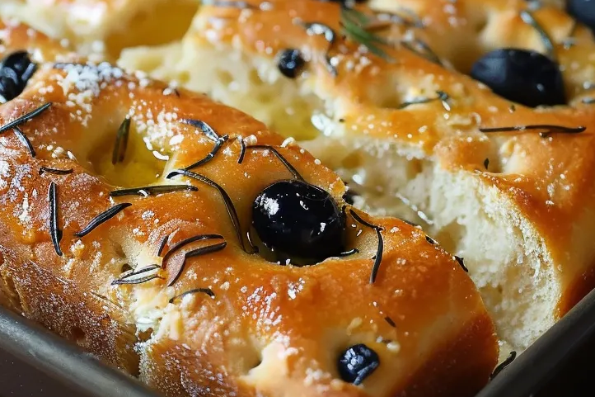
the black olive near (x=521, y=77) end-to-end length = 2.1 cm
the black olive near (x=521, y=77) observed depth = 40.6 cm
